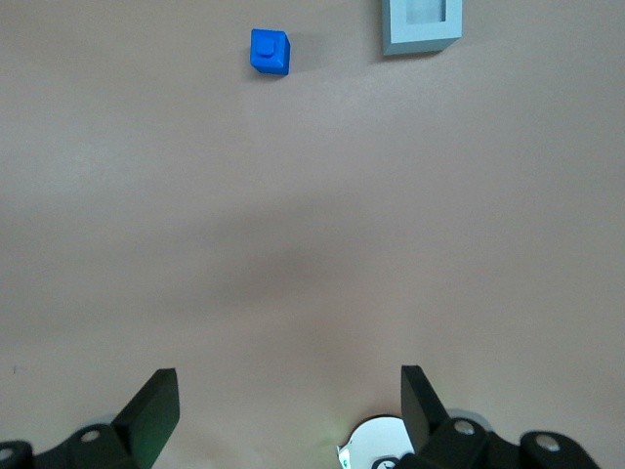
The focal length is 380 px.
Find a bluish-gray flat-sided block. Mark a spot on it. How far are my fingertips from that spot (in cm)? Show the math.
Where the fingertips would meet: at (293, 364), depth ≈ 15.5 cm
Bluish-gray flat-sided block: at (415, 33), depth ≈ 53.8 cm
Forward = object depth - fingertip depth = 53.8 - 15.5 = 38.3 cm
Right of the fingertips ≈ 15.2 cm
Down from the fingertips ≈ -34.4 cm
Total distance = √(forward² + right² + down²) = √(38.3² + 15.2² + (-34.4)²) = 53.7 cm
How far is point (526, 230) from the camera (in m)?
0.646
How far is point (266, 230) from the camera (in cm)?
66.7
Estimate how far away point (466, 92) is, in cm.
60.0
